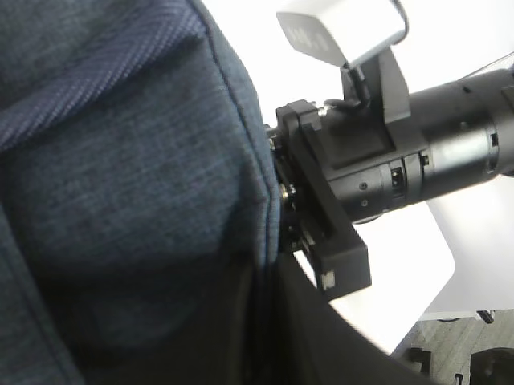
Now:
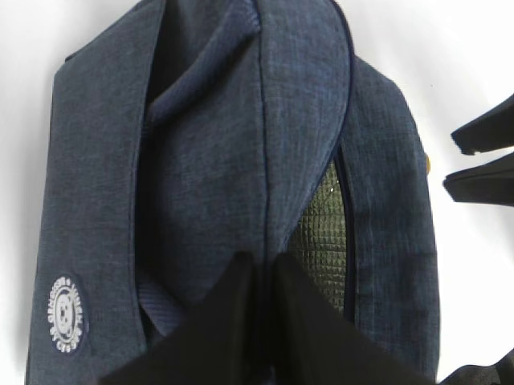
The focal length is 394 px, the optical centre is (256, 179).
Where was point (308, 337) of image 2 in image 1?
on the gripper
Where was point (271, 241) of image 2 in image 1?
moved
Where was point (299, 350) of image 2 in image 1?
on the gripper
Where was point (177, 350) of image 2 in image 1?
on the gripper
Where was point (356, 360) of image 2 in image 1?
on the gripper
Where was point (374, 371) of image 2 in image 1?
on the gripper
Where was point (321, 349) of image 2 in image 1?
on the gripper
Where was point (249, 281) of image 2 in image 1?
on the gripper
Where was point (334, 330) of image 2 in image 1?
on the gripper
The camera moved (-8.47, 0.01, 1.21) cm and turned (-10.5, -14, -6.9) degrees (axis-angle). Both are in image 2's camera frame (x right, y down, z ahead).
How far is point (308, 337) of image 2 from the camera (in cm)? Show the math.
Same point in image 1: it moves with the camera, so can't triangulate
Depth ~ 7.3 cm
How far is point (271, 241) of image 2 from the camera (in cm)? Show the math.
Same point in image 1: it moved, so can't triangulate
Depth ~ 11.2 cm
